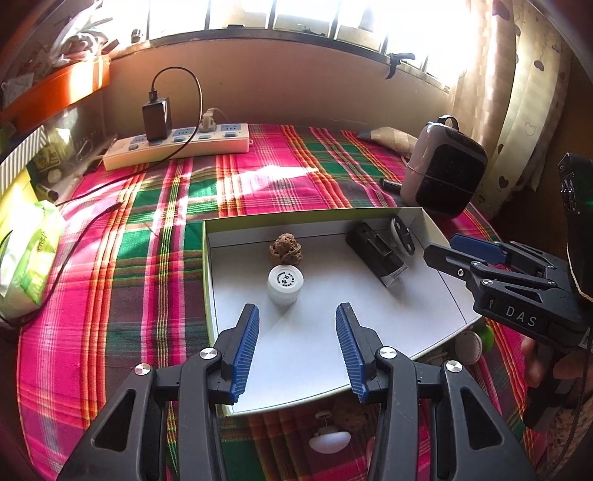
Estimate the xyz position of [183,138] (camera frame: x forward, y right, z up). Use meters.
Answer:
(0.289, -0.173, 0.174)

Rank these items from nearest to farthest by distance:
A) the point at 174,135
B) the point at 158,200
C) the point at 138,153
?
the point at 158,200 → the point at 138,153 → the point at 174,135

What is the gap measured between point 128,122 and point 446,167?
0.63 metres

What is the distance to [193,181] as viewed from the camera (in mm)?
264

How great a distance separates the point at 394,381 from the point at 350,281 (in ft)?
0.47

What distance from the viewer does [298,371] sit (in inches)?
5.70

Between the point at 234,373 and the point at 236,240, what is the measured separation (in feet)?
0.48

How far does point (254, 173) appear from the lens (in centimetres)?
28.6

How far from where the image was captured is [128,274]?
168 mm

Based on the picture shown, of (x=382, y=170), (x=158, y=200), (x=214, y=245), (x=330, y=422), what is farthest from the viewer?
(x=382, y=170)

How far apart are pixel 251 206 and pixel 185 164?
5.76 inches

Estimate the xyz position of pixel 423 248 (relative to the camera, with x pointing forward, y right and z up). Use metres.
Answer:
(0.247, 0.154, 0.004)

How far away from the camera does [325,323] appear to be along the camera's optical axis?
172mm

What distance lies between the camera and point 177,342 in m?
0.14

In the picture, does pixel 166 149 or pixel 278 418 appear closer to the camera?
pixel 278 418

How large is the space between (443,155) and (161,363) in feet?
1.18

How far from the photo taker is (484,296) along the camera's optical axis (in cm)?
9.3

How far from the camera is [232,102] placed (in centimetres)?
41.7

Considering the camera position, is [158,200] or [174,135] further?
[174,135]

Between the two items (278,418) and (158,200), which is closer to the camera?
(278,418)

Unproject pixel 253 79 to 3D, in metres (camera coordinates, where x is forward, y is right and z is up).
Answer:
(0.391, -0.094, 0.379)

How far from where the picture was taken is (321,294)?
0.19 metres

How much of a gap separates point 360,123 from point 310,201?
40.4cm
